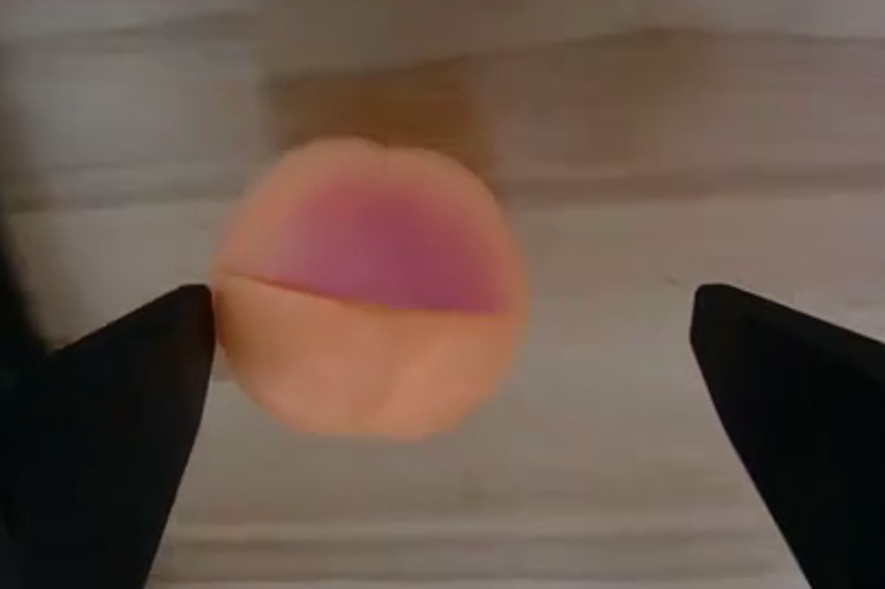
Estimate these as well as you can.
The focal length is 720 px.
the peach ball at (367, 274) est. width: 5.0 centimetres.
the peach ball at (367, 274) observed depth: 10.8 centimetres.
